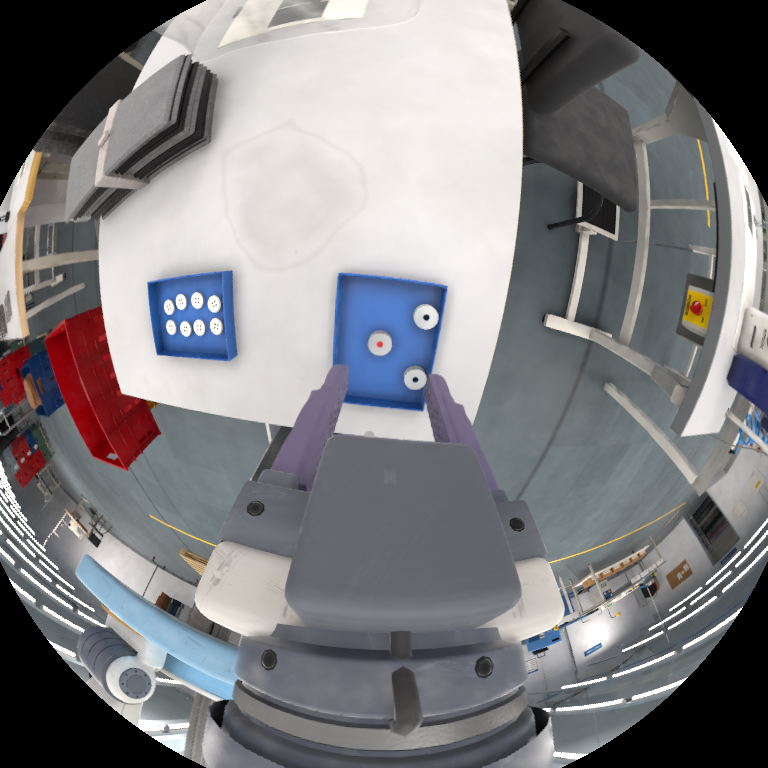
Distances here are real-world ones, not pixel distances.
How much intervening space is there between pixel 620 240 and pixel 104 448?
269.7cm

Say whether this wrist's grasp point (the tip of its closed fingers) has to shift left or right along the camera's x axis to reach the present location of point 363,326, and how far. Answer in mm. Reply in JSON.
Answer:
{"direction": "left", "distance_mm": 20}

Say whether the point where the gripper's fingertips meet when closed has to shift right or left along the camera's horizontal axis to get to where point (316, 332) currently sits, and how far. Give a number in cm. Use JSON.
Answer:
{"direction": "left", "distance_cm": 6.5}

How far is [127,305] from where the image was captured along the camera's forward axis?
0.677 ft

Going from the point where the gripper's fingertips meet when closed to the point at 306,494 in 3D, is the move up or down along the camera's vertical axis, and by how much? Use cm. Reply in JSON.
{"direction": "down", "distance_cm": 3.1}

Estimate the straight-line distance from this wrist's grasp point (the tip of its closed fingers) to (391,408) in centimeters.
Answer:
8.0

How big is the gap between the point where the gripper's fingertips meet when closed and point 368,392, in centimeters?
8.7

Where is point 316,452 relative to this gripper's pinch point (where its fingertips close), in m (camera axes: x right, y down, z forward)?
(-0.027, 0.027, -0.080)

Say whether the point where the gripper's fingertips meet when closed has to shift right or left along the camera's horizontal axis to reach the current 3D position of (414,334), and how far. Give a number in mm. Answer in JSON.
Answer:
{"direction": "right", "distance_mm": 25}

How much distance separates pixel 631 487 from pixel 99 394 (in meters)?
3.86

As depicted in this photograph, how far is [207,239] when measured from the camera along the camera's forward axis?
18.4 centimetres

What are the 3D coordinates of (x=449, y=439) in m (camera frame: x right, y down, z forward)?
(0.028, 0.024, 0.104)

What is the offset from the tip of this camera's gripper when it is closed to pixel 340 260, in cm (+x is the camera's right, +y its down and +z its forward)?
(-4.0, -10.4, 3.1)

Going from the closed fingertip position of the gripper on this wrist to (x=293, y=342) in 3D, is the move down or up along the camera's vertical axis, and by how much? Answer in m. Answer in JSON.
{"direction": "up", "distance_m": 0.038}

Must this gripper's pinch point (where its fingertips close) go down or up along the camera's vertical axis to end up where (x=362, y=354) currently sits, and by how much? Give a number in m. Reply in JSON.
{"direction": "up", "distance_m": 0.025}

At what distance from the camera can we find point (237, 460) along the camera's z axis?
53.27 inches

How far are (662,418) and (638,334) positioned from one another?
42.25 inches

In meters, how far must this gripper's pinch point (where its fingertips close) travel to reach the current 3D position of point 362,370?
0.08

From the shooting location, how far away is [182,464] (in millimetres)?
1430

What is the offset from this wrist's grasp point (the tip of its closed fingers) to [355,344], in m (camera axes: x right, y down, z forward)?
(-0.028, -0.034, 0.063)
